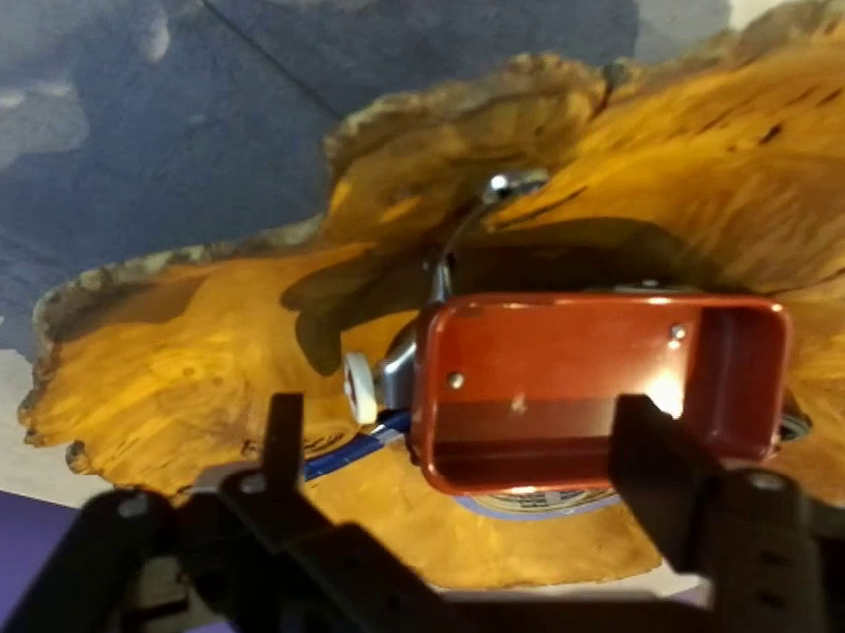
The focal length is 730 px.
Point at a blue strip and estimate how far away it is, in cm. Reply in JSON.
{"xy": [340, 462], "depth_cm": 22.8}
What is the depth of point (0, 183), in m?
0.181
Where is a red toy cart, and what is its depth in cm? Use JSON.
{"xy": [560, 351], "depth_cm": 18.9}
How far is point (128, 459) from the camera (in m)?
0.210
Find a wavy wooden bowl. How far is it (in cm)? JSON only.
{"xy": [181, 351], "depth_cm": 19.5}
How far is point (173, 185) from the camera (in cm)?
18.8
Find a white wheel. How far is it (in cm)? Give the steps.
Pixel: (361, 388)
Endpoints: (354, 352), (365, 425)
Size in the image = √((365 − 354)² + (425 − 352)²) = 74 px
Actual size ≈ 2.0 cm
Depth = focal length × actual size / size in the image = 730 × 2.0 / 74 = 19.7 cm
